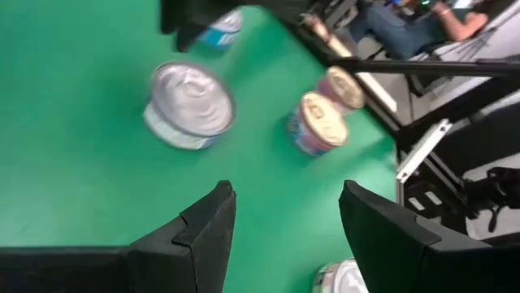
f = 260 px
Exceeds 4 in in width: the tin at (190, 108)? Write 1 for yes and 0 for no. 0
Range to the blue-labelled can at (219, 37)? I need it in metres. Maybe 0.340 m.
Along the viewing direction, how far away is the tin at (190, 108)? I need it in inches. Its depth is about 9.6 in.
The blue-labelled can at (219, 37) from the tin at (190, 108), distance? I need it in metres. 0.145 m
